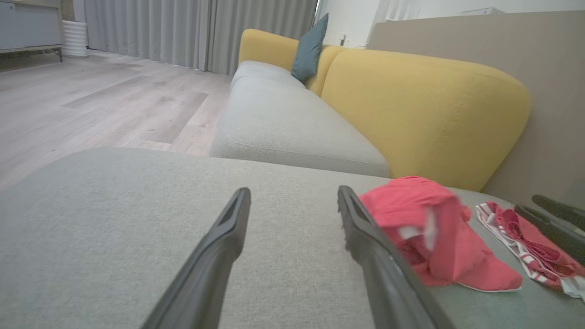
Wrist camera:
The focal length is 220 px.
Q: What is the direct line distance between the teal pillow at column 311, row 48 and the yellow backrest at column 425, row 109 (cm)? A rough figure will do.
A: 132 centimetres
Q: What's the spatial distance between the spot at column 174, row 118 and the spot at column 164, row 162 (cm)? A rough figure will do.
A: 130 centimetres
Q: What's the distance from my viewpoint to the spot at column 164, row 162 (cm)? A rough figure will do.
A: 38 centimetres
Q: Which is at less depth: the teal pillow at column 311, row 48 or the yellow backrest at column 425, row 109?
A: the yellow backrest
